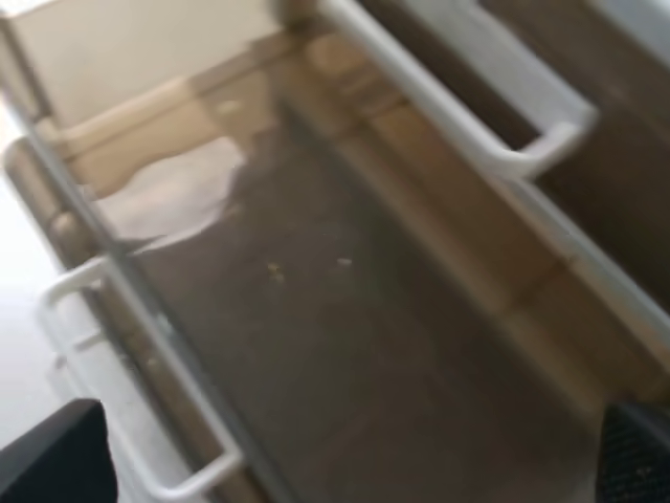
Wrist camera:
<question>Is the camera more than 20 cm away from point (14, 342)?
A. No
B. Yes</question>
<answer>B</answer>
<question>Depth to point (541, 347), please.
A. 34.9 cm
B. 18.6 cm
C. 9.9 cm</question>
<answer>A</answer>
<question>For the log: distance between point (57, 461) and point (629, 423)?
A. 6.1 cm
B. 9.3 cm</question>
<answer>B</answer>
<question>Between point (541, 347) and point (84, 327), how far is it?
A. 18.6 cm
B. 12.9 cm
C. 26.9 cm</question>
<answer>C</answer>
<question>What is the depth value of point (532, 342)?
A. 57.5 cm
B. 35.0 cm</question>
<answer>B</answer>
